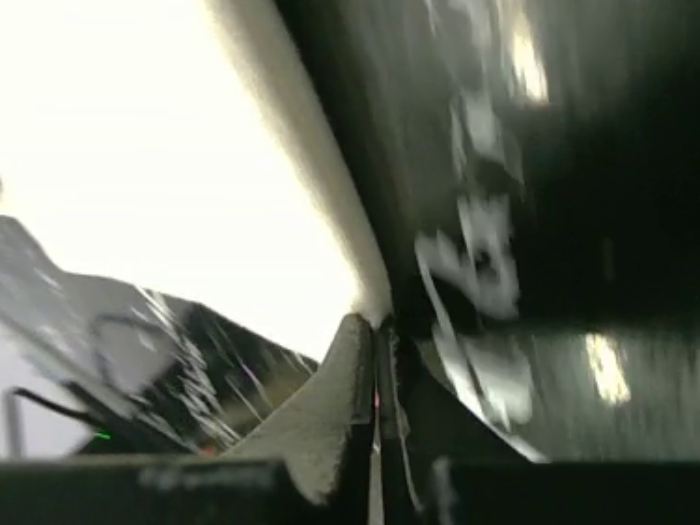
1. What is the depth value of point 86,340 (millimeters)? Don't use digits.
Four hundred fifty-seven millimetres.
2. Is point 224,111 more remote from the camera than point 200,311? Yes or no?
No.
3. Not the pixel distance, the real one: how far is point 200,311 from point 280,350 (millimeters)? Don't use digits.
Forty-three millimetres.
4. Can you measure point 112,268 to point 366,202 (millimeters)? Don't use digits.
One hundred fifty-eight millimetres.
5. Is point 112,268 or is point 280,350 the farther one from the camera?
Point 112,268.
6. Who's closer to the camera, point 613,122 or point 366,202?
Point 613,122.
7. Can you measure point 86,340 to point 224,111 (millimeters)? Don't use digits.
Three hundred sixty-six millimetres.
